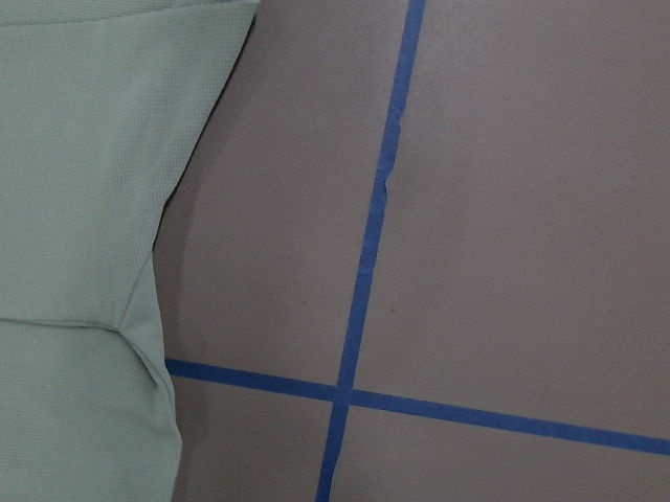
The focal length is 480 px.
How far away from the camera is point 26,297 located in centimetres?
28.9

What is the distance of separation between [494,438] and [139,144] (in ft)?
0.931

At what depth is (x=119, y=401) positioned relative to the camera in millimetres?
292

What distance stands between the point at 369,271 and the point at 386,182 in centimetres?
5.6

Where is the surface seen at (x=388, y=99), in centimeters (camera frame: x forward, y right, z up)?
(29.9, 3.3, 9.3)

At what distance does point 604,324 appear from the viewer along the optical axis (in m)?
0.305

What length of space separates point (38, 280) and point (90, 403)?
0.080m

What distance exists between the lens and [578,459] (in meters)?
0.304

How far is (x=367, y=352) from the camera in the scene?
0.981ft

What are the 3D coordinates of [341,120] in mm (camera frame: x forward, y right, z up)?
(298, 3, 79)

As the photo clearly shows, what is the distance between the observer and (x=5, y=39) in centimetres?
29.1

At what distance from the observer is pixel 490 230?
0.302m

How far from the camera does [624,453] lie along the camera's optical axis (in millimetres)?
305

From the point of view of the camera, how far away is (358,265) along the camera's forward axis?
0.299 m

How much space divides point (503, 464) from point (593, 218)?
6.49 inches

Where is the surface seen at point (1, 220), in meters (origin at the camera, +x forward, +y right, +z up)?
(0.290, -0.201, 0.018)

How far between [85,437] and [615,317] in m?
0.335

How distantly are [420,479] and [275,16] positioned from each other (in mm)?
300
